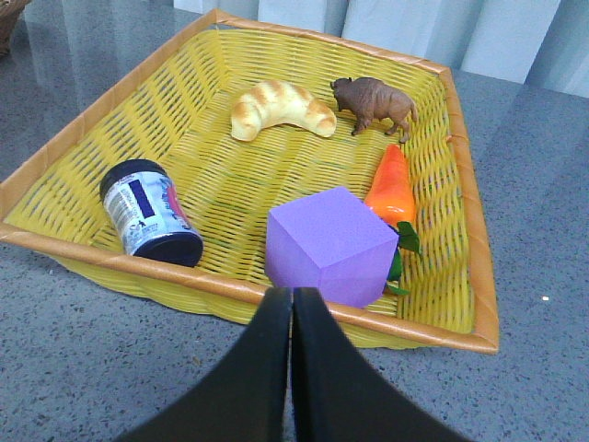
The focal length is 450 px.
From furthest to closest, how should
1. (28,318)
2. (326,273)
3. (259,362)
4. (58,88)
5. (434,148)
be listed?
1. (58,88)
2. (434,148)
3. (28,318)
4. (326,273)
5. (259,362)

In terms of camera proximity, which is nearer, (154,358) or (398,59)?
(154,358)

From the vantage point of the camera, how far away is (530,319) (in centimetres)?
34.2

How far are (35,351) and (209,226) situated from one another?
0.140 meters

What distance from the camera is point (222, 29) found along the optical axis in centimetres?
51.7

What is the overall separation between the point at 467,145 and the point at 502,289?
120 millimetres

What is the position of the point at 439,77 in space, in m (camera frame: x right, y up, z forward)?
(0.164, 0.147, 0.506)

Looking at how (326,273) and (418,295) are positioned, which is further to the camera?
(418,295)

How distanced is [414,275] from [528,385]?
0.324 ft

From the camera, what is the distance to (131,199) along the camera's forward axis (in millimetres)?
291

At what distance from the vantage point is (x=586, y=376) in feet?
1.019

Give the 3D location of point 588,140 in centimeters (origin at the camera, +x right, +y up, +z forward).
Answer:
(37.3, 8.8, 57.5)

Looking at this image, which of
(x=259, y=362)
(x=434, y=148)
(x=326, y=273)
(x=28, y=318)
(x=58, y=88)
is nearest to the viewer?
(x=259, y=362)

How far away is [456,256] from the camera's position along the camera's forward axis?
296 mm

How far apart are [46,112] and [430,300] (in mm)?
397

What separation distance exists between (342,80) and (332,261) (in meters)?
0.269

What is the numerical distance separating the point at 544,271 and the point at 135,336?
0.326 metres

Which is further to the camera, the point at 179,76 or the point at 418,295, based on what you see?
the point at 179,76

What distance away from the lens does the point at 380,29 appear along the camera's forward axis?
2.203 ft

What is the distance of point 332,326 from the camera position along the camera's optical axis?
91mm

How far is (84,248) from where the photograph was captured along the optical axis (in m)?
0.229

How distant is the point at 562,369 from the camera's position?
312mm

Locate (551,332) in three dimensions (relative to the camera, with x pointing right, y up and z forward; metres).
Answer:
(0.190, -0.090, 0.335)
